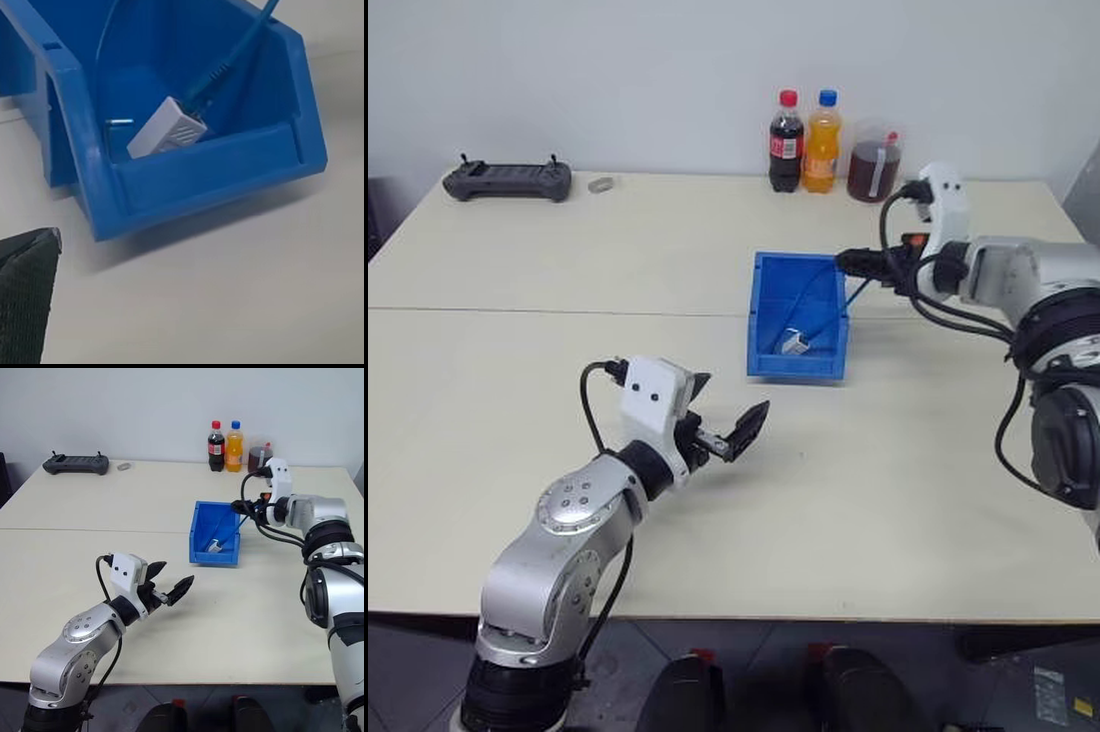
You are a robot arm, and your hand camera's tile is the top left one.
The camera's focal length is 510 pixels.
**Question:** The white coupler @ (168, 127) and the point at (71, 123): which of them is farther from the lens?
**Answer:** the white coupler @ (168, 127)

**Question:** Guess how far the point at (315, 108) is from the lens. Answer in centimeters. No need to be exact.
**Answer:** approx. 25 cm

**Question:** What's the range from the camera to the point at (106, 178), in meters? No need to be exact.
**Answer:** approx. 0.20 m

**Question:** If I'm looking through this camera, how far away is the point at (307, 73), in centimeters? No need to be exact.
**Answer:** approx. 24 cm

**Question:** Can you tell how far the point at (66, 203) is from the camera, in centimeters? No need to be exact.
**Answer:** approx. 26 cm

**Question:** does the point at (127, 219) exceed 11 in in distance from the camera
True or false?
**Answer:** false

